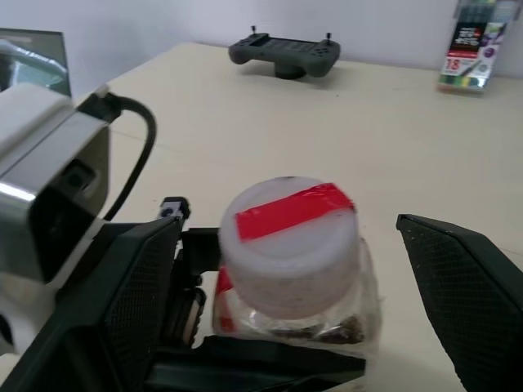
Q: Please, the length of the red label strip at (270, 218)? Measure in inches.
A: 1.4 inches.
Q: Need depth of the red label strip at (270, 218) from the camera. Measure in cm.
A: 10.0 centimetres.
